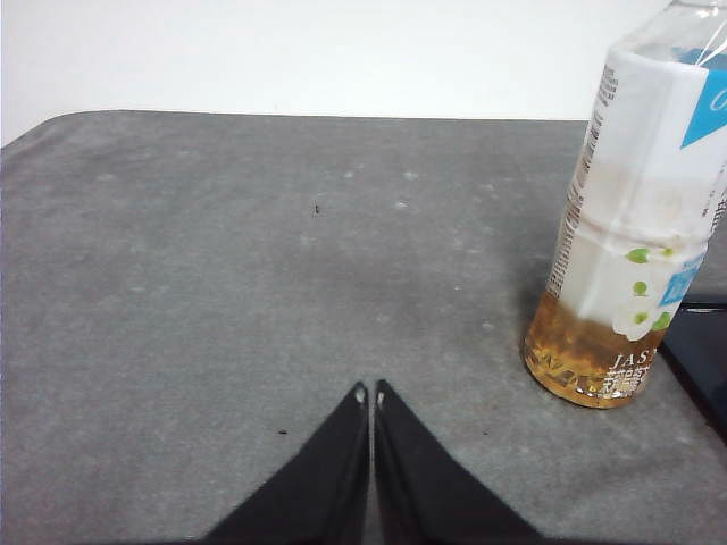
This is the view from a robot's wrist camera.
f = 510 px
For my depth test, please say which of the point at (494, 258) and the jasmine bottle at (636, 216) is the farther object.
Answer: point at (494, 258)
